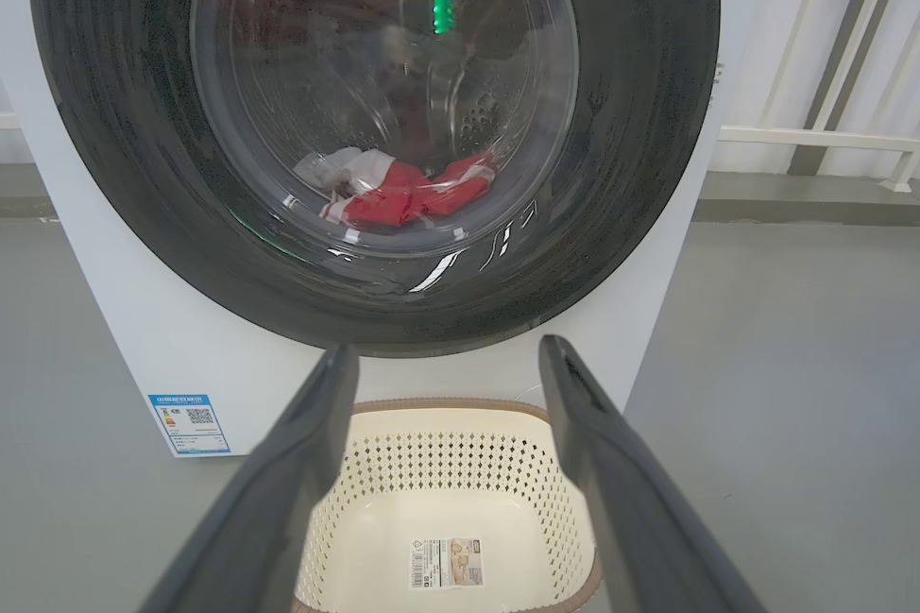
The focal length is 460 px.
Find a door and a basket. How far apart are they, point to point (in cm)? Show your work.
Door: at (141, 178), depth ≈ 35.3 cm
Basket: at (444, 468), depth ≈ 55.4 cm
Difference in the image plane ≈ 38.7 cm
Depth difference = 55.4 - 35.3 = 20.1 cm
Straight-line distance = sqrt(difference in the image plane^2 + depth difference^2) = sqrt(38.7^2 + 20.1^2) = 43.6 cm
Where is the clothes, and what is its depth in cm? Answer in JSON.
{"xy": [402, 195], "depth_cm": 48.1}
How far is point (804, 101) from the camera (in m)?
1.28
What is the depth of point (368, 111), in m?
0.45
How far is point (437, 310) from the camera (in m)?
0.43
